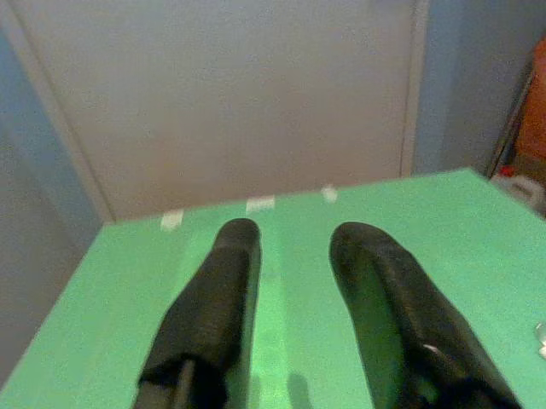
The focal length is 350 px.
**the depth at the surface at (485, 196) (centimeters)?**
51.1 cm

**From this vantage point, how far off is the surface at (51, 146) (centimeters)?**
85.2 cm

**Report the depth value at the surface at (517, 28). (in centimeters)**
91.7 cm

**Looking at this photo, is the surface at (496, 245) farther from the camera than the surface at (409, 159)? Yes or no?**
no

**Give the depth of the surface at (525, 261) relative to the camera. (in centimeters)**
39.1 cm

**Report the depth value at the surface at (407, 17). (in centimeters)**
86.0 cm

